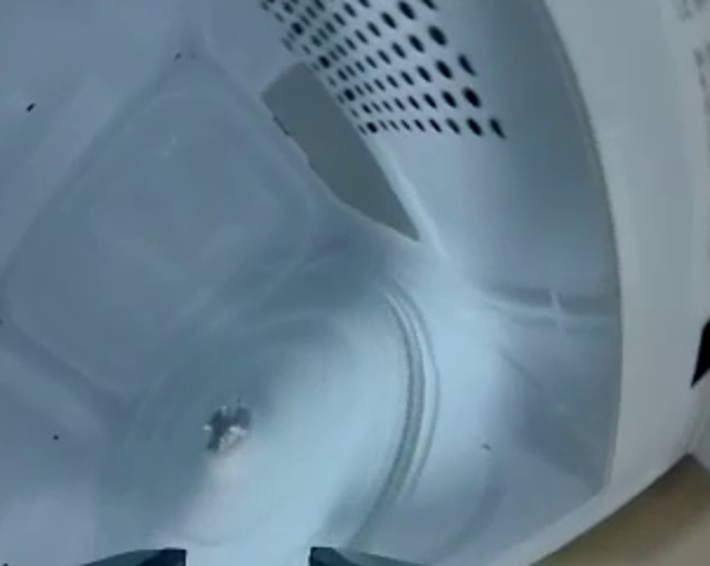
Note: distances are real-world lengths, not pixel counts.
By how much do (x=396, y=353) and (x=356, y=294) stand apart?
0.207ft

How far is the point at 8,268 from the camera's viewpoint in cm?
20.3

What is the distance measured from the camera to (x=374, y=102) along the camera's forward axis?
0.278ft

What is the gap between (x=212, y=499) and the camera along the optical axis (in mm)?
166

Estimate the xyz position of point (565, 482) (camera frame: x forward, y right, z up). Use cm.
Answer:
(9.4, 6.6, -5.4)

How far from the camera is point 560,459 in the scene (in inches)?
3.88

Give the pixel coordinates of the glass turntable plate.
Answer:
(297, 487)

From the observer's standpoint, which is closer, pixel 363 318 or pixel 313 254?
pixel 363 318

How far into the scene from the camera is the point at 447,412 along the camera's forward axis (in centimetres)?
13.7

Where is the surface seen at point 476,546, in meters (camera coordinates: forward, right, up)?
(0.093, 0.043, -0.077)

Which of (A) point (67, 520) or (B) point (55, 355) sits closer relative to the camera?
(A) point (67, 520)

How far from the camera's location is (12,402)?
0.628 ft

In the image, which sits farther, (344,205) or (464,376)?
(344,205)

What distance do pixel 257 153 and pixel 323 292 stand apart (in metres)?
0.117

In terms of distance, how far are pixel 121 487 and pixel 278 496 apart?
162 mm

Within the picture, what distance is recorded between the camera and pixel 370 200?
15.7cm

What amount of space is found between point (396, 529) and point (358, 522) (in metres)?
0.017

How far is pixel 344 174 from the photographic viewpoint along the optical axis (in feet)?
0.534
